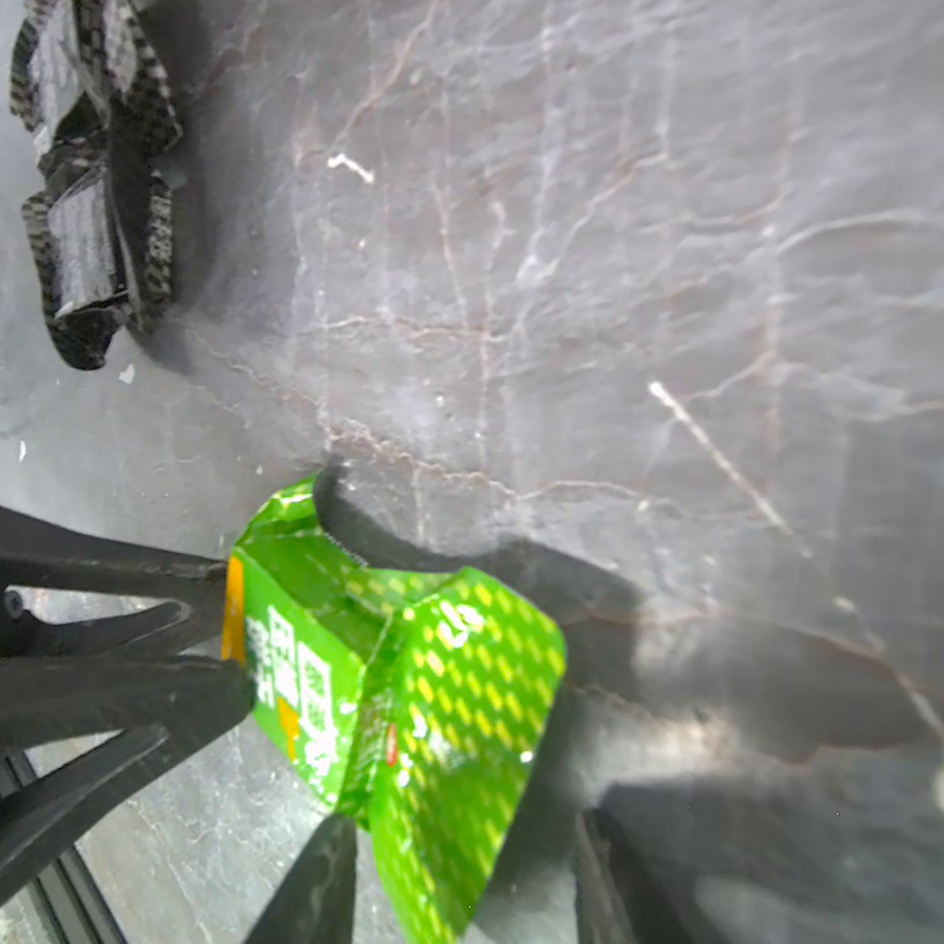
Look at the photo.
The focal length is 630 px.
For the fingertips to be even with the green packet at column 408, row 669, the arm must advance 1.7 centimeters.
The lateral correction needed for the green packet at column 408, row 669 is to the left.
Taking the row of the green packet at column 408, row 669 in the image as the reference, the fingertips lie below it.
